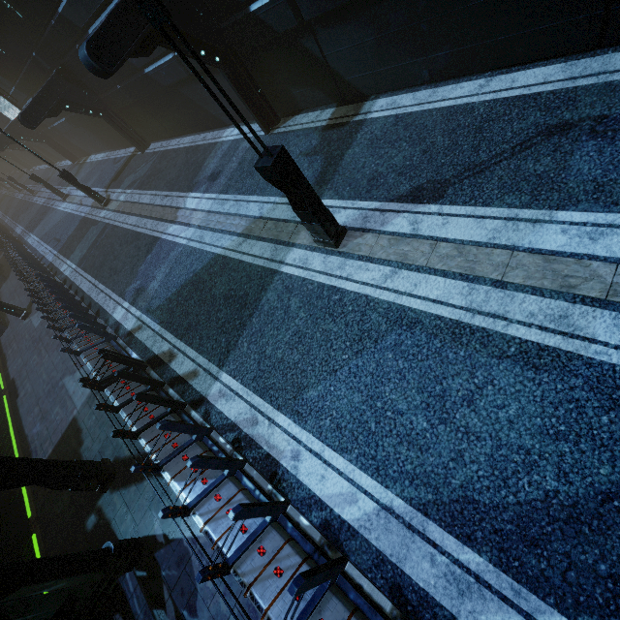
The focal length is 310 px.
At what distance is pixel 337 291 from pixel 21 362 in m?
16.3

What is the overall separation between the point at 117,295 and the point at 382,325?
11012 mm

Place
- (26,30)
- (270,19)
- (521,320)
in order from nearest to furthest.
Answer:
(521,320), (270,19), (26,30)

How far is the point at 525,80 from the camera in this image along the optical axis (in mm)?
6391

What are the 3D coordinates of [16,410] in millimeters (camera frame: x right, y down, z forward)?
(-11765, 4025, 12445)

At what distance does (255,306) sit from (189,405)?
282cm

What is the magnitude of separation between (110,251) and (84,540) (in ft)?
38.7

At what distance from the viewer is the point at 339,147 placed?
8.76 meters

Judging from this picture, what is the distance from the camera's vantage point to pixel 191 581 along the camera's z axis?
5465 mm

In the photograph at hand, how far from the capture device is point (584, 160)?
508cm

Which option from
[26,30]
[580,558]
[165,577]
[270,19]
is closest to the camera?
[580,558]

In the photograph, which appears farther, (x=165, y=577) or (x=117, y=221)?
(x=117, y=221)

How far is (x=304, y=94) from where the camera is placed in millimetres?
10125

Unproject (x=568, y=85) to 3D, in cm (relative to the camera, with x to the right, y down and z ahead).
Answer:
(485, -422, 583)

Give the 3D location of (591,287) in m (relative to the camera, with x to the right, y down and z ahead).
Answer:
(3.87, -0.31, 4.27)

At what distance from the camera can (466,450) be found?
4223mm

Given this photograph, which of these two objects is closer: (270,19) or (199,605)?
(199,605)

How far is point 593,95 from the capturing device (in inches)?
216

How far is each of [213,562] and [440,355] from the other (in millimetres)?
4370

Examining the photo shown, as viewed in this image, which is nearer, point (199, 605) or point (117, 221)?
point (199, 605)

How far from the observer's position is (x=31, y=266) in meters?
16.7

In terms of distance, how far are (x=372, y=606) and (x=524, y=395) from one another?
3.33 meters

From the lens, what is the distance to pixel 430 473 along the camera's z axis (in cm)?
432
